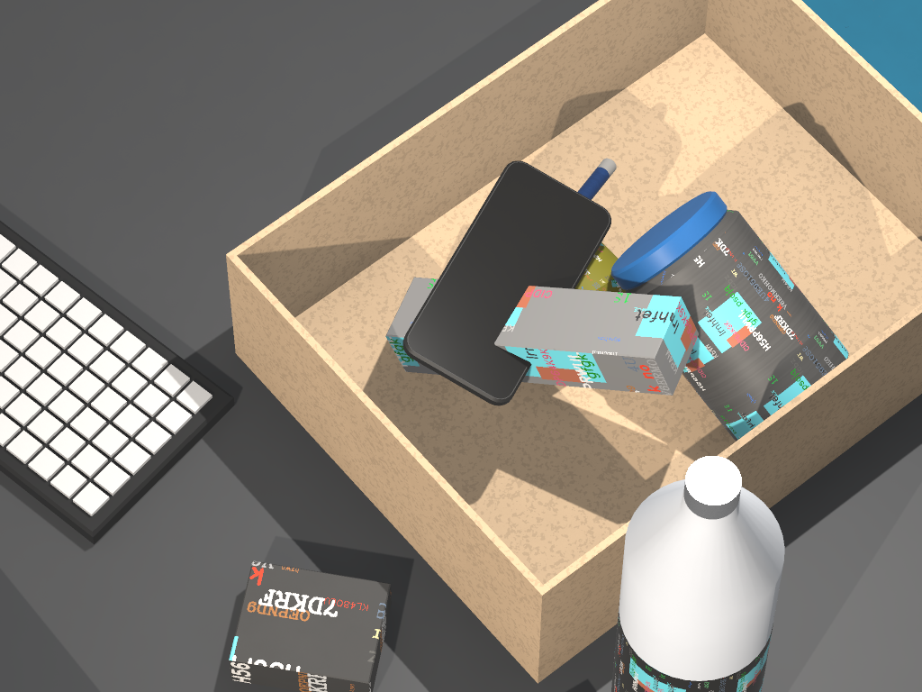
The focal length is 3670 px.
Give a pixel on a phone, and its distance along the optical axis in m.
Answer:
(497, 275), 2.256 m

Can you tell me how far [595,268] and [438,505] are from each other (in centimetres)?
20.1

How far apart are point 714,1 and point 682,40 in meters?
0.038

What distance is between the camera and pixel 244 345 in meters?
2.320

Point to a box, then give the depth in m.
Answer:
[310,630], 2.214 m

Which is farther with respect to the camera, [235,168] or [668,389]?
[235,168]

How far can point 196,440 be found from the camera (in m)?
2.307

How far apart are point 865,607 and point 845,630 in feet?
0.067

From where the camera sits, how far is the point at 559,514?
228.4 centimetres

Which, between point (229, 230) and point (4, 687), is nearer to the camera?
point (4, 687)

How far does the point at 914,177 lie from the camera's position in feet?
7.684

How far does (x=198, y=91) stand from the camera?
2.447m

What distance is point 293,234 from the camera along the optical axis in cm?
227.2

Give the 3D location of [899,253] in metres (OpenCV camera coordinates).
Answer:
(0.285, -0.060, 2.381)

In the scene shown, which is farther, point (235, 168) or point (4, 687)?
point (235, 168)

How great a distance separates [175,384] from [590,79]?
342 millimetres

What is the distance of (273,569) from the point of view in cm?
223.4

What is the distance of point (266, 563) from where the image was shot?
223.6 cm

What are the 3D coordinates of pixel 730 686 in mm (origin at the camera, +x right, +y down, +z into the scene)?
(153, 192, 2076)
